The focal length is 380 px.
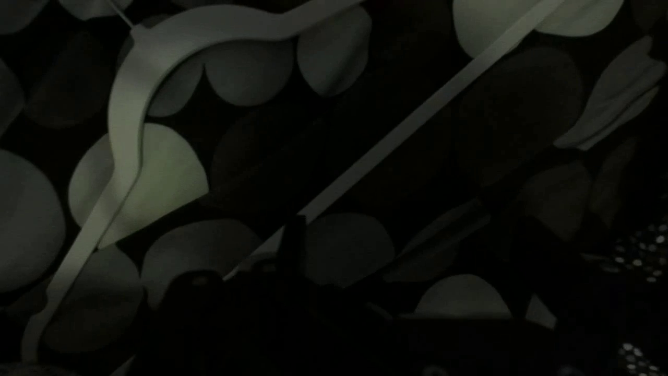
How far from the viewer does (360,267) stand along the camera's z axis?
0.235 meters

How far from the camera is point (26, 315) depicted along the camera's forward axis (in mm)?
239

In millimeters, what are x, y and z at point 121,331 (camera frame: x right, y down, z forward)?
(-139, 92, 248)

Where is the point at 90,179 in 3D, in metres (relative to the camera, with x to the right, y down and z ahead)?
(-0.142, -0.005, 0.221)

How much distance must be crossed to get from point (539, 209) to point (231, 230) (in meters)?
0.204

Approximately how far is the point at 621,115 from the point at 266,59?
8.94 inches

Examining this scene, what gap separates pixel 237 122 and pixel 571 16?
208 millimetres

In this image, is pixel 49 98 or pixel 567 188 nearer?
pixel 49 98

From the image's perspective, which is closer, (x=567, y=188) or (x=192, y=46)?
(x=192, y=46)

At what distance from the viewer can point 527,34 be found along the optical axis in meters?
0.230

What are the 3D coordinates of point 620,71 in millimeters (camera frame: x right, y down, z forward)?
(174, -72, 235)

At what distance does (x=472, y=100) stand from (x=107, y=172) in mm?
220

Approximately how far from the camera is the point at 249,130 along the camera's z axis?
0.226 metres

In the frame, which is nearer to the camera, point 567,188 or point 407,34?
point 407,34

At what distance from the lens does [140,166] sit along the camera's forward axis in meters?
0.224

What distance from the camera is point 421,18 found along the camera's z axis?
8.91 inches

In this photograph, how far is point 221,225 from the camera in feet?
0.776

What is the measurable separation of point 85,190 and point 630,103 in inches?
13.40

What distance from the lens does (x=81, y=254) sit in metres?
0.233

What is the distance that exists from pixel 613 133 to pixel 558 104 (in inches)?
2.04

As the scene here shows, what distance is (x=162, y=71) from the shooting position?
21.6cm
